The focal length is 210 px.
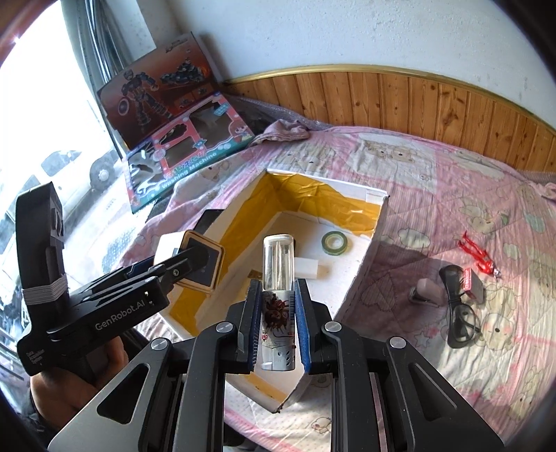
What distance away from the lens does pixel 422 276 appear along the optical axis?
29.6 cm

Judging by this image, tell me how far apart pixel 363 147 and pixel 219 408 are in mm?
653

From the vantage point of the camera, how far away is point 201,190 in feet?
1.990

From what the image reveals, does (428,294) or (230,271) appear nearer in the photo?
(428,294)

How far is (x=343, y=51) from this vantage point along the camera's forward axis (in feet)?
1.443

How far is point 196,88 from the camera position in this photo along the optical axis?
665mm

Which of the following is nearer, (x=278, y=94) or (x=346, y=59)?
(x=346, y=59)

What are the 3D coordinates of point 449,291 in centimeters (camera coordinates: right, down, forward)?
(27.1, 9.6, 24.1)

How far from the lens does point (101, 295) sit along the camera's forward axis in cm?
10.2

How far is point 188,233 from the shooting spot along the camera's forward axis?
16.8cm

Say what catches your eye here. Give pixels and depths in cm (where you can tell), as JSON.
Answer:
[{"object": "red-labelled pack", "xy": [471, 283]}, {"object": "green tape roll", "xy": [334, 242], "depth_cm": 38.1}, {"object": "clear-capped printed tube", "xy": [278, 278]}, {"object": "container", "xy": [377, 223], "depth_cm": 24.4}, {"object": "white block", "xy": [308, 268], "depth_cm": 34.6}]

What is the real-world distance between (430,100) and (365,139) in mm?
255

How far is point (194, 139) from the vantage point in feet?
2.183

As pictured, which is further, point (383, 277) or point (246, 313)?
point (383, 277)

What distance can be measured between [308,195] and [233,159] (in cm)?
35.8

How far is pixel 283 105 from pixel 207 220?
515 mm

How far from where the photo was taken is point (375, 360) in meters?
0.062

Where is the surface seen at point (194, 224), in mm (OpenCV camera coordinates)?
(-210, -16, 533)
